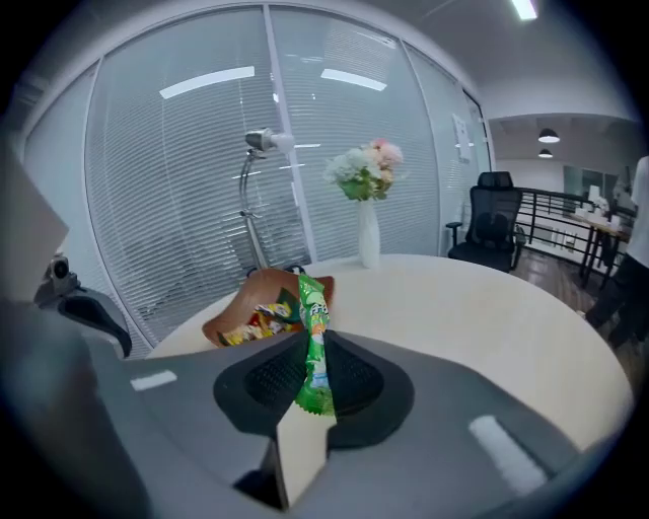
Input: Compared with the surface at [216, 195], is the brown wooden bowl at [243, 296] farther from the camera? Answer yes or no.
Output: no
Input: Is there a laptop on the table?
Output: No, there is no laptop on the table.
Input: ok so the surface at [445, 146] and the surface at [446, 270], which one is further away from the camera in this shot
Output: the surface at [445, 146]
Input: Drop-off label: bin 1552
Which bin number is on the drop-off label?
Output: The drop-off label says bin 1552.
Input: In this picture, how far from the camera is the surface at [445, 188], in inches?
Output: around 39.4 inches
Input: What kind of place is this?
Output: An office with glass partitions
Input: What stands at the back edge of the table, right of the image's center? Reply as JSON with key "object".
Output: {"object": "white vase with flowers"}
